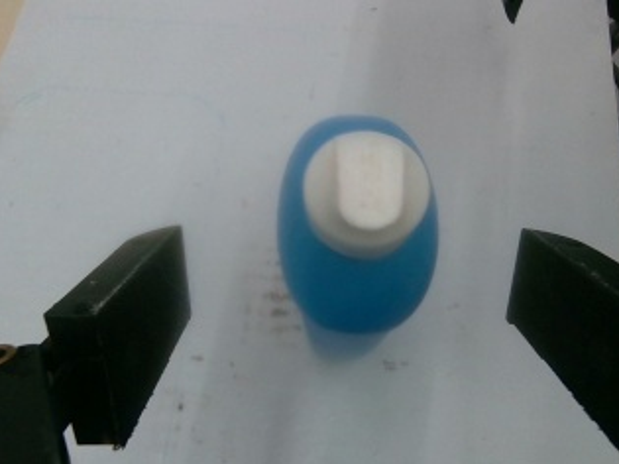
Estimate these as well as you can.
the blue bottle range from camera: 3.9 inches
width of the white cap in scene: 1.2 inches
